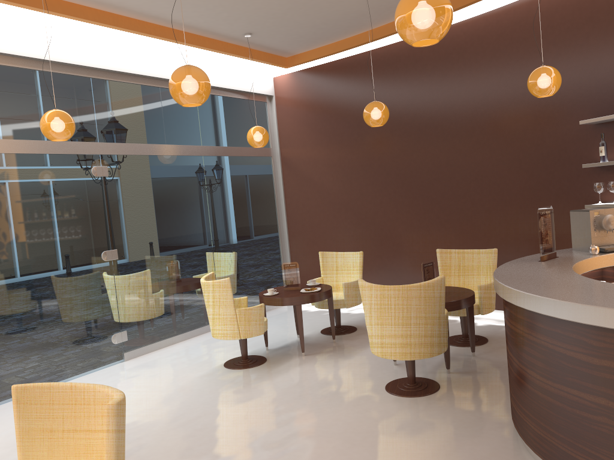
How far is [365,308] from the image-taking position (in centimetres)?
455

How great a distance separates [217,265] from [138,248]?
4.50 feet

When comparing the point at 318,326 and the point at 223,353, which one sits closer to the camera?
the point at 223,353

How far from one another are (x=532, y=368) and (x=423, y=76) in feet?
16.3

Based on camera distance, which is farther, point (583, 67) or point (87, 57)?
point (87, 57)

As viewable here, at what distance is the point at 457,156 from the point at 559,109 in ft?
4.62

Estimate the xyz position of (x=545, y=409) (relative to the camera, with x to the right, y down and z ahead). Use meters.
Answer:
(1.37, 1.03, 3.05)

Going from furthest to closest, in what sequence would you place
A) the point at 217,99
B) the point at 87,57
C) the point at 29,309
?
the point at 217,99 → the point at 87,57 → the point at 29,309

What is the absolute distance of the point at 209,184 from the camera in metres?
7.68

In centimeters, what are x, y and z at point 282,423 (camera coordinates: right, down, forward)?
(-19, 153, 421)

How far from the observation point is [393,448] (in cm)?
363

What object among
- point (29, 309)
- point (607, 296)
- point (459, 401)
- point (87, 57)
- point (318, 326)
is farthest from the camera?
point (318, 326)

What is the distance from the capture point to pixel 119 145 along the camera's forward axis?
21.3 feet

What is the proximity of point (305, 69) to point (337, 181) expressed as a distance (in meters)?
1.86

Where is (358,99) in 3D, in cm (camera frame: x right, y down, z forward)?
(77, -195, 790)

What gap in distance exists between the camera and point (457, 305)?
4939 millimetres

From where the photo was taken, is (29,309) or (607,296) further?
(29,309)

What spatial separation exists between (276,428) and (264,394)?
2.55 feet

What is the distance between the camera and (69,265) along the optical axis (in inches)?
233

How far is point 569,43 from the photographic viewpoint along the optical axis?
18.8ft

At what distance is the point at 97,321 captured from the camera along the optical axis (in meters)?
6.16

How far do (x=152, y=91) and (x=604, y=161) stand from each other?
17.6 ft

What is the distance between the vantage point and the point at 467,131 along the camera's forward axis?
6828mm
